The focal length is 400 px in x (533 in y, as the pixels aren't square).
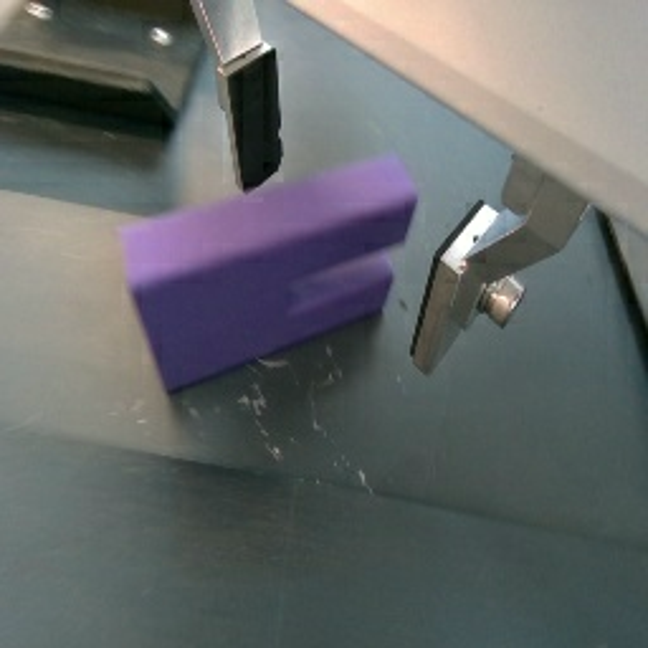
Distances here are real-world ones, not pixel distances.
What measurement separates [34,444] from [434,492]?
141 millimetres

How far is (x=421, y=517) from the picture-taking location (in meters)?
0.134

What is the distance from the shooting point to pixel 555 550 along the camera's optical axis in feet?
0.436

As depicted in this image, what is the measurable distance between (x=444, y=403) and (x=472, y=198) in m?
0.104

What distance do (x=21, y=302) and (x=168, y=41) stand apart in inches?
5.94

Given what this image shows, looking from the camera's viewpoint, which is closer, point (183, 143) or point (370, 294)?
point (370, 294)

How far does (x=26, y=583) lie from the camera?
0.283 feet

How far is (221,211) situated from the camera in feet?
0.427

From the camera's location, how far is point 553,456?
16.3 centimetres

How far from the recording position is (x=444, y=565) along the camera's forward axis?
0.116 m

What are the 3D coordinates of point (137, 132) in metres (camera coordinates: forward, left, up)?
(0.220, 0.100, 0.081)

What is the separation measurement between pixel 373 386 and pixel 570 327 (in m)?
0.106

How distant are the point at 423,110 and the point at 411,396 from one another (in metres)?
0.160

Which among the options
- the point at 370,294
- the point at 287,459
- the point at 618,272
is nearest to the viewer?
the point at 287,459

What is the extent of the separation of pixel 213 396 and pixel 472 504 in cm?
10.6

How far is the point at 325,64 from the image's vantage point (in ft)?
0.883

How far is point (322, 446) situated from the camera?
0.155 meters

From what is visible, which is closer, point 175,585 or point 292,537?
point 175,585

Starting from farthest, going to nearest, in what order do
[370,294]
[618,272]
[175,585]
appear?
[618,272] > [370,294] > [175,585]

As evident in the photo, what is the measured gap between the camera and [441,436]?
16.2 centimetres

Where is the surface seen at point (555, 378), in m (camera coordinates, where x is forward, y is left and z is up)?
(0.180, -0.110, -0.019)

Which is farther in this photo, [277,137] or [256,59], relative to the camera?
[277,137]

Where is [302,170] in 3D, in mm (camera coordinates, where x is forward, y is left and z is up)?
(221, 8, 64)
